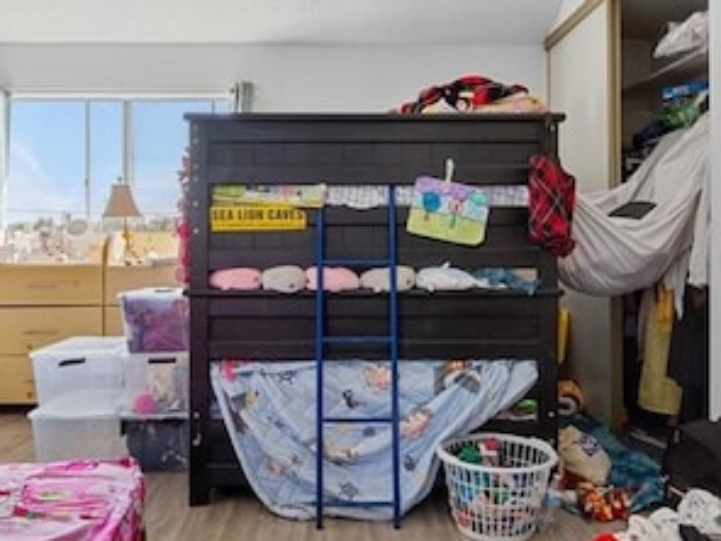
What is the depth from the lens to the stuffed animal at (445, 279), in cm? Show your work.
Edge pixels: (415, 285), (482, 284)
Actual size parallel to the image plane ≈ 26.0 cm
Size in pixels = √((482 − 415)² + (285 − 284)²) = 67 px
Focal length ≈ 670 px
Distance = focal length × actual size ÷ size in pixels = 670 × 26.0 ÷ 67 = 260.0 cm
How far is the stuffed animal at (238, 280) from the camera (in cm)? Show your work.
Edge pixels: (209, 279), (261, 279)
Actual size parallel to the image plane ≈ 20.0 cm
Size in pixels = 261 − 209 = 52 px
Distance = focal length × actual size ÷ size in pixels = 670 × 20.0 ÷ 52 = 257.7 cm
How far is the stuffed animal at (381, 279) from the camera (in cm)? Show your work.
Edge pixels: (359, 280), (415, 277)
Actual size parallel to the image plane ≈ 21.8 cm
Size in pixels = √((415 − 359)² + (280 − 277)²) = 56 px
Distance = focal length × actual size ÷ size in pixels = 670 × 21.8 ÷ 56 = 260.8 cm
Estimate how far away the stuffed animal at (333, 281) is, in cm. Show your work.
Edge pixels: (306, 279), (360, 279)
Actual size parallel to the image plane ≈ 21.0 cm
Size in pixels = 360 − 306 = 54 px
Distance = focal length × actual size ÷ size in pixels = 670 × 21.0 ÷ 54 = 260.6 cm
